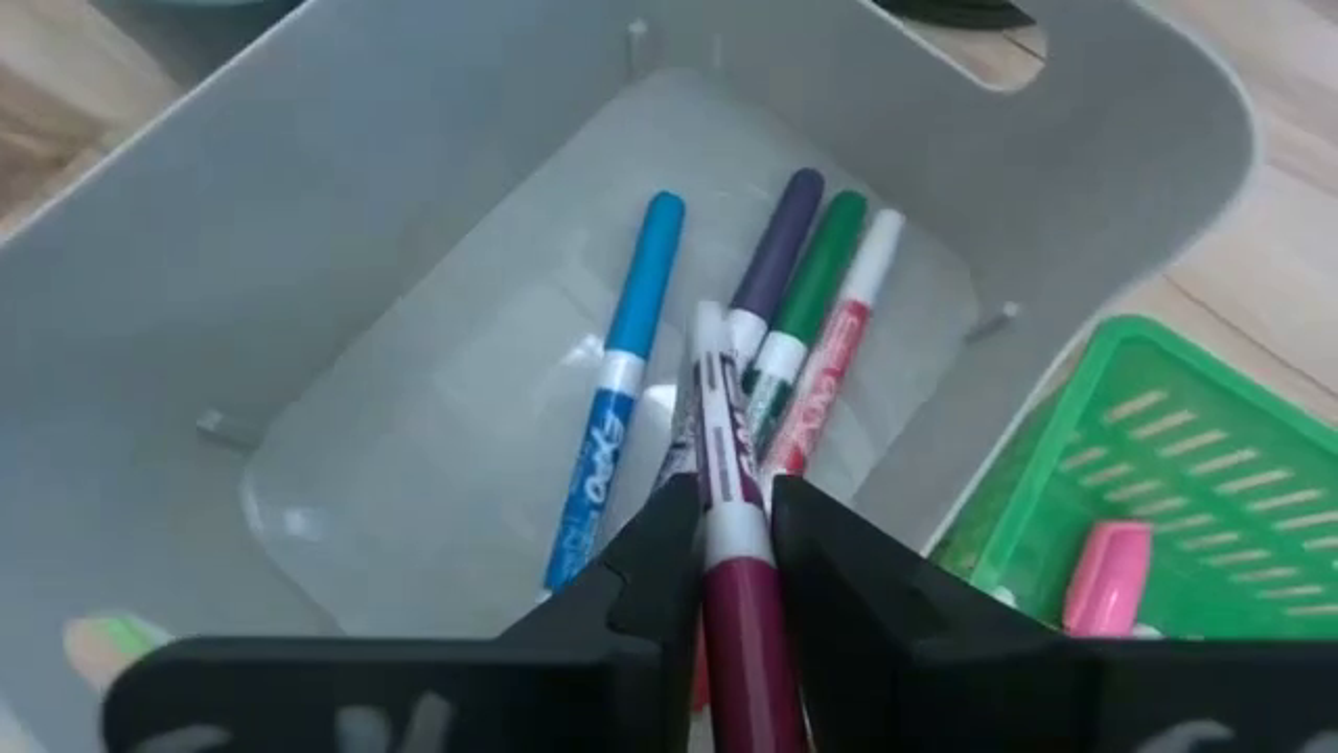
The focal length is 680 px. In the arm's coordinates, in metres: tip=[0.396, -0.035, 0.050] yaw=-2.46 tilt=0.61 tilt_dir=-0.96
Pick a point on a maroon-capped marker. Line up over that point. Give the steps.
Maroon-capped marker: pixel (736, 549)
Where the gripper would land: (736, 495)
Gap right in the picture ≈ -0.002 m
Gap up in the picture ≈ -0.009 m
Picture right, in the arm's axes = (cos(yaw), sin(yaw)) = (cos(-2.46), sin(-2.46)) = (-0.777, -0.630)
Picture up, in the arm's axes = (-sin(yaw), cos(yaw)) = (0.630, -0.777)
Move = gap right * picture right + gap up * picture up = -0.002 * (-0.777, -0.630) + (-0.009) * (0.630, -0.777) = (-0.004, 0.008) m
Target = tip + move = (0.396, -0.035) + (-0.004, 0.008) = (0.392, -0.027) m
Distance to move = sqrt((-0.004)^2 + 0.008^2) = 0.009 m
Lined up to begin with (within 0.02 m)? 0.009 < 0.02, so yes
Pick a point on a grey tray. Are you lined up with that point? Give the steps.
Grey tray: pixel (314, 249)
Where the gripper would land: (736, 495)
Gap right in the picture ≈ -0.084 m
Gap up in the picture ≈ 0.052 m
Picture right, in the arm's axes = (cos(yaw), sin(yaw)) = (cos(-2.46), sin(-2.46)) = (-0.777, -0.630)
Picture up, in the arm's axes = (-sin(yaw), cos(yaw)) = (0.630, -0.777)
Move = gap right * picture right + gap up * picture up = -0.084 * (-0.777, -0.630) + 0.052 * (0.630, -0.777) = (0.098, 0.013) m
Target = tip + move = (0.396, -0.035) + (0.098, 0.013) = (0.494, -0.022) m
Distance to move = sqrt(0.098^2 + 0.013^2) = 0.099 m
Lined up (within 0.02 m)? 0.099 >= 0.02, so no
